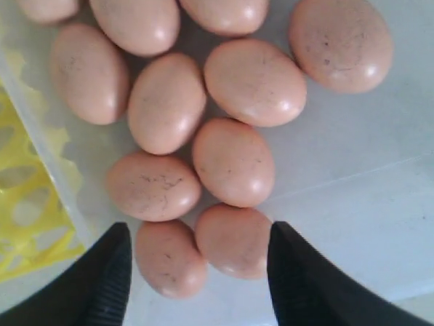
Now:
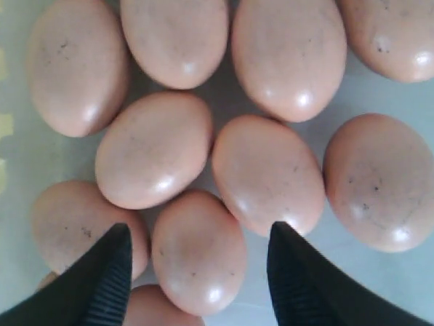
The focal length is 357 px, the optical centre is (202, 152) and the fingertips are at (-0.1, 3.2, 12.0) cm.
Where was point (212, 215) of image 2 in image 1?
[227, 128]
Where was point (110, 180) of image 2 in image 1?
[144, 136]
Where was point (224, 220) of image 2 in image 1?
[237, 129]
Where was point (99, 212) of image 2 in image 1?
[150, 164]
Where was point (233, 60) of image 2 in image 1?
[186, 10]
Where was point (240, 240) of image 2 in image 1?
[254, 135]
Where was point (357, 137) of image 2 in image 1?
[302, 16]
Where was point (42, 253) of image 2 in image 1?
[124, 208]
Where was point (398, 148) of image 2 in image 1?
[331, 6]
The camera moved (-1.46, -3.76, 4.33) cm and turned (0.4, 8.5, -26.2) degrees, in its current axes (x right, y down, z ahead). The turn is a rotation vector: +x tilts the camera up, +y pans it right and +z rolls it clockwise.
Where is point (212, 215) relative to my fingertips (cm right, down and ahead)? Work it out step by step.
Match in image 1: (227, 128)
Lens distortion: small
Corrected for the turn = (227, 128) rotated by (-0.4, -8.5, 26.2) degrees = (183, 132)
Parallax in y = 132 − 215 = -83 px
Pixels from centre = 132 − 152 = -20 px
Depth = (focal length × move down − pixels from centre × move ahead) / parallax = (357 × (-3.76) − (-20) × 4.33) / (-83) = (-1342.32 − (-86.6)) / (-83) = -1255.72 / (-83) = 15.1 cm
Right of the camera = (x − centre x) × depth / focal length = (212 − 202) × 15.1 / 357 = 0.4 cm
Down from the camera = (y − centre y) × depth / focal length = (215 − 152) × 15.1 / 357 = 2.7 cm
From the fingertips = (right, down, depth) − fingertips = (0.4, 2.7, 15.1) − (-0.1, 3.2, 12.0) = (0.5, -0.5, 3.1) cm
Between the fingers? no
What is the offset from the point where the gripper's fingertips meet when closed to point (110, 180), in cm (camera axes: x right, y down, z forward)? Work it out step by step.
Match in image 1: (144, 136)
Lens distortion: small
Corrected for the turn = (144, 136) rotated by (-0.4, -8.5, 26.2) degrees = (103, 101)
Parallax in y = 101 − 180 = -79 px
Pixels from centre = 101 − 152 = -51 px
Depth = (focal length × move down − pixels from centre × move ahead) / parallax = (357 × (-3.76) − (-51) × 4.33) / (-79) = (-1342.32 − (-220.83)) / (-79) = -1121.49 / (-79) = 14.2 cm
Right of the camera = (x − centre x) × depth / focal length = (110 − 202) × 14.2 / 357 = -3.7 cm
Down from the camera = (y − centre y) × depth / focal length = (180 − 152) × 14.2 / 357 = 1.1 cm
From the fingertips = (right, down, depth) − fingertips = (-3.7, 1.1, 14.2) − (-0.1, 3.2, 12.0) = (-3.6, -2.1, 2.2) cm
Between the fingers? no
